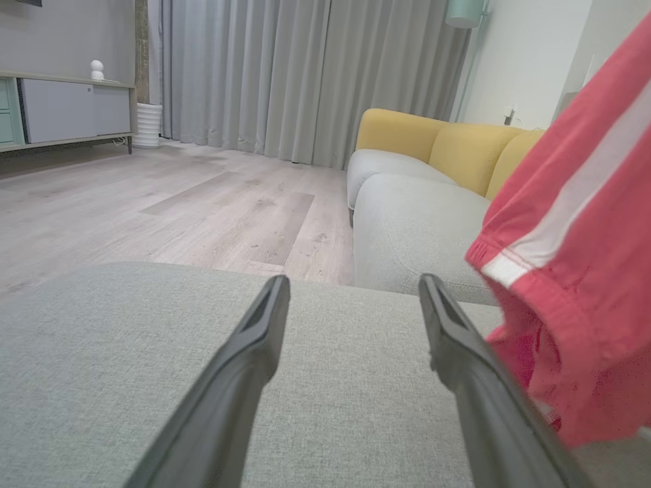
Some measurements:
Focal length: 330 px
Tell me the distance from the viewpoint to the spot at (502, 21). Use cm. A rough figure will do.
In this image, the depth of the spot at (502, 21) is roughly 250 centimeters.
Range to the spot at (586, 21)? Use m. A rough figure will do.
From the viewpoint of this photo, the spot at (586, 21) is 1.47 meters away.
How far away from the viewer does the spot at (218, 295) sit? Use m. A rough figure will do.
The camera sees the spot at (218, 295) at a depth of 0.37 meters.
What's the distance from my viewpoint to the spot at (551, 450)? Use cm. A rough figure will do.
The depth of the spot at (551, 450) is 5 centimeters.
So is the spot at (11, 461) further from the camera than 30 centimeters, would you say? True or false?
false
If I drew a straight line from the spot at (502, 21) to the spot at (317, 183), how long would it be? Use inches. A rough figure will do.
The estimated distance from the spot at (317, 183) to the spot at (502, 21) is 76 inches.
